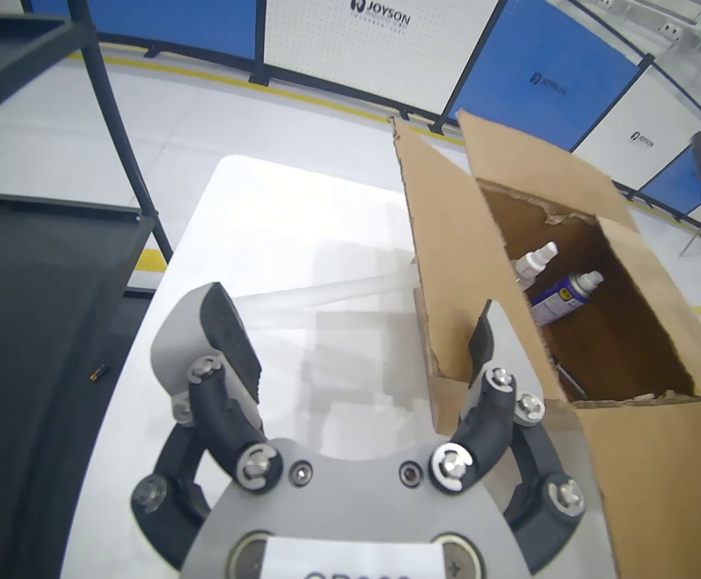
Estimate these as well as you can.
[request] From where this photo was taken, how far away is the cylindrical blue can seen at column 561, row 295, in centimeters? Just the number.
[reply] 34.8
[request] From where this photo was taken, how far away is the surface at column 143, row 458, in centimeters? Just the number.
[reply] 20.3
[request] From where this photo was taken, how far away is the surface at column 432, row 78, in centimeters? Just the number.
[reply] 194.5
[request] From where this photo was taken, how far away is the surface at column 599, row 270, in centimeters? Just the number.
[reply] 35.8
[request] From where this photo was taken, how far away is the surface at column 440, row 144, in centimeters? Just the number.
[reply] 213.0
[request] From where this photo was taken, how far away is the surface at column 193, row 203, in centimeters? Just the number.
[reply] 113.7
